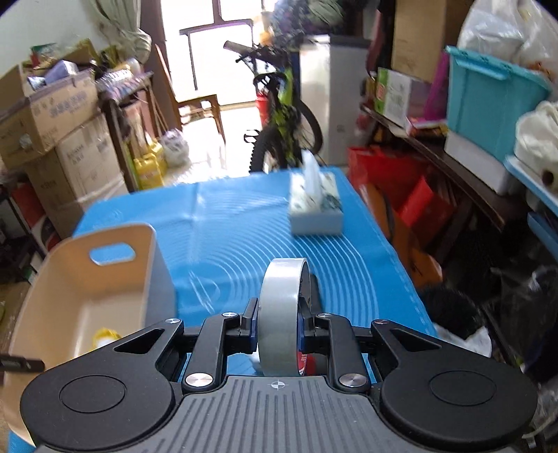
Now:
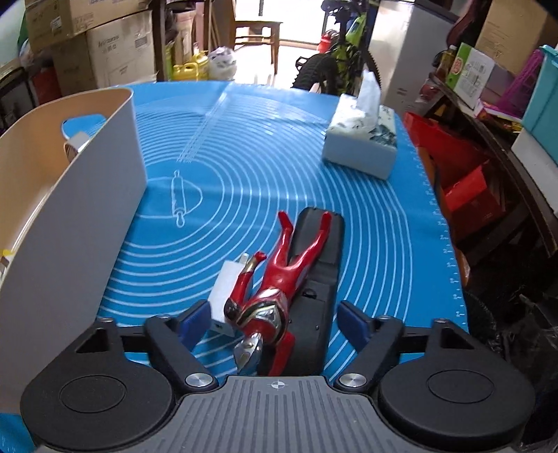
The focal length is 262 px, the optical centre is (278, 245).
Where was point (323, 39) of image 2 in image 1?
[258, 98]
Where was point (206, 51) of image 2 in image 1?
[158, 138]
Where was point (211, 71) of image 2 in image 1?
[167, 156]
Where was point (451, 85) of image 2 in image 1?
[381, 111]
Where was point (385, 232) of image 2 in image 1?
[349, 273]
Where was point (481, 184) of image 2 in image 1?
[428, 191]
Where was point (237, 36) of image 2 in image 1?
[181, 114]
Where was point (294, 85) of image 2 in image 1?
[251, 169]
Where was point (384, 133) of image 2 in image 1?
[330, 202]
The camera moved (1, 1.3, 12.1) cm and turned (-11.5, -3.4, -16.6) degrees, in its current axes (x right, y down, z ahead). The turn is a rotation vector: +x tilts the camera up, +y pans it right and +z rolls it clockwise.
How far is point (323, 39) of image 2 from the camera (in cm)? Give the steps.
Match in image 1: (258, 98)
Lens distortion: too large to triangulate
Depth ≈ 153.3 cm
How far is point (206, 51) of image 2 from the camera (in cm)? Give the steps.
Match in image 1: (158, 138)
Lens distortion: too large to triangulate
Depth ≈ 137.0 cm
